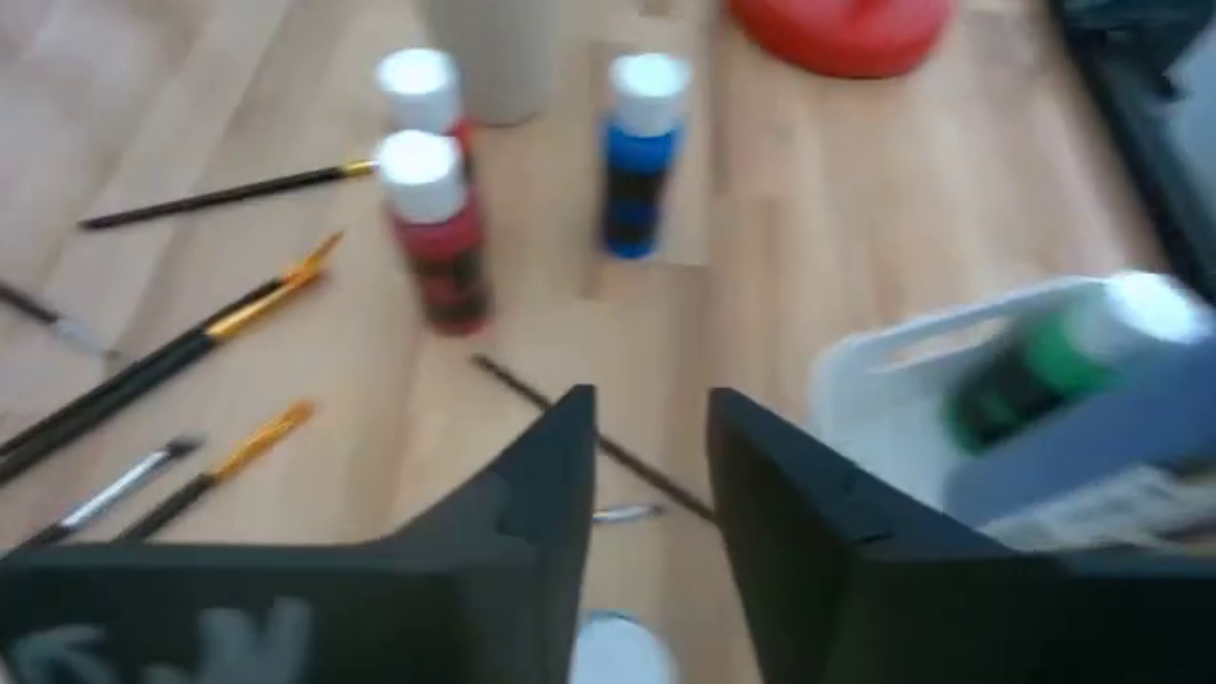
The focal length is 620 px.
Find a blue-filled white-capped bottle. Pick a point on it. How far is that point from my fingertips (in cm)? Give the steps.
Where the fingertips would meet: at (662, 450), depth ≈ 10.9 cm
Blue-filled white-capped bottle: at (652, 76), depth ≈ 23.7 cm
Ahead = object depth - fingertip depth = 23.7 - 10.9 = 12.8 cm
Right of the fingertips ≈ 0.9 cm
Down from the fingertips ≈ -12.2 cm
Total distance = √(ahead² + right² + down²) = √(12.8² + 0.9² + (-12.2)²) = 17.7 cm
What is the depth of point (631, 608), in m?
0.237
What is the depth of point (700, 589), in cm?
24.1
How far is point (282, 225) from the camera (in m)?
0.316
